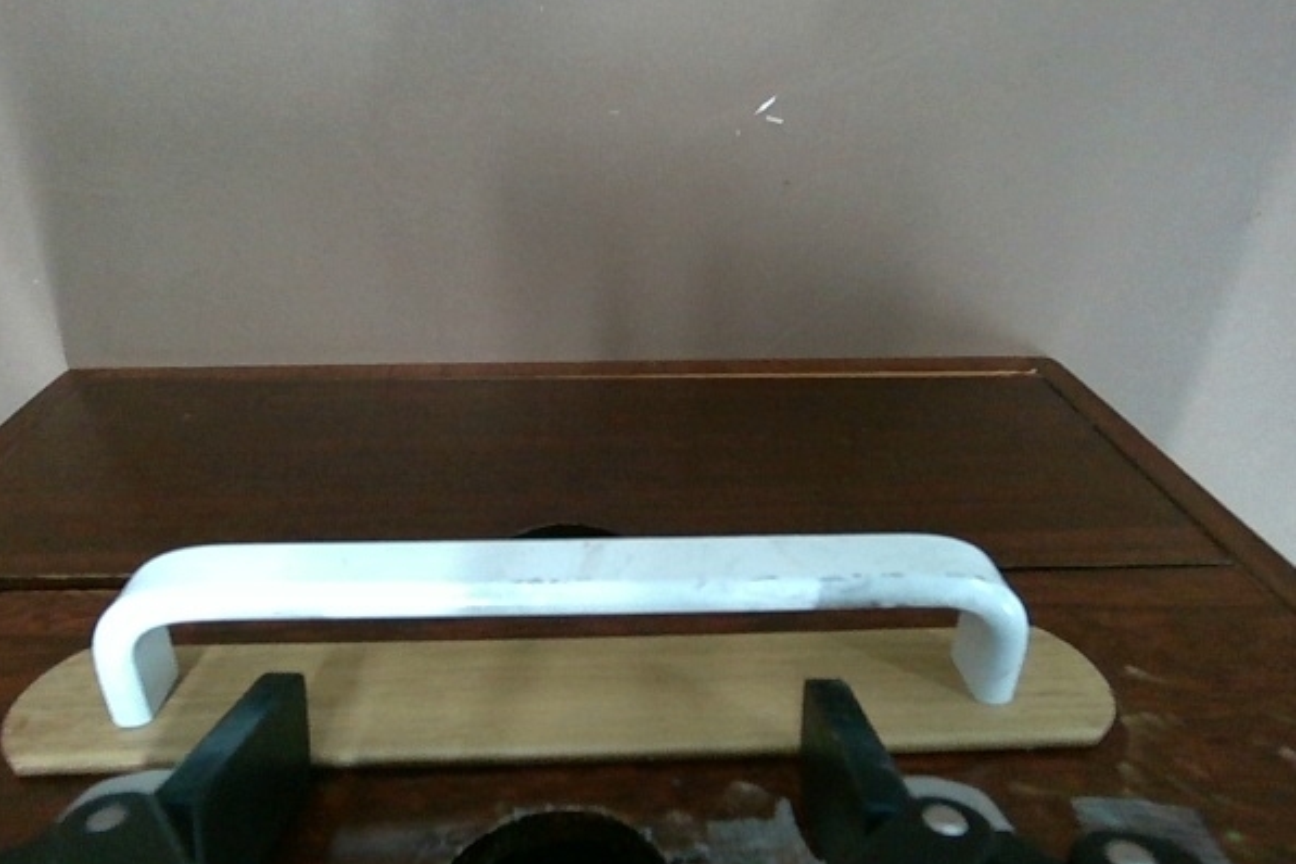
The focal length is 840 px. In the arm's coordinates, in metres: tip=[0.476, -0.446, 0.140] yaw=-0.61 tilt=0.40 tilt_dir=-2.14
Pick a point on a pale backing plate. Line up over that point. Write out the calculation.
Pale backing plate: at (561, 687)
Where the gripper would land: (555, 724)
Error right in the picture ≈ 0.002 m
Error up in the picture ≈ 0.006 m
Picture right, in the arm's axes = (cos(yaw), sin(yaw)) = (cos(-0.61), sin(-0.61)) = (0.820, -0.573)
Picture up, in the arm's axes = (-sin(yaw), cos(yaw)) = (0.573, 0.820)
Move = error right × picture right + error up × picture up = 0.002 × (0.820, -0.573) + 0.006 × (0.573, 0.820) = (0.005, 0.004) m
New position = tip + move = (0.476, -0.446) + (0.005, 0.004) = (0.481, -0.442) m
Length of the move = √(0.005² + 0.004²) = 0.006 m
Lined up before moving (within 0.02 m)? 0.006 < 0.02, so yes
